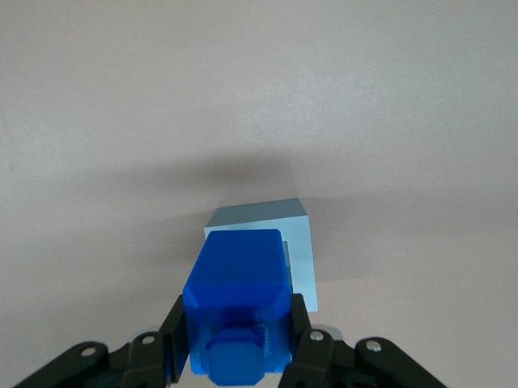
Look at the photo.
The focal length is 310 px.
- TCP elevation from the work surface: 19.6cm.
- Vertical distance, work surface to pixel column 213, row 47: 0.0cm.
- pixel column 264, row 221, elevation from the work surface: 7.9cm.
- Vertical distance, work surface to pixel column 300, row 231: 7.9cm.
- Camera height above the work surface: 34.0cm.
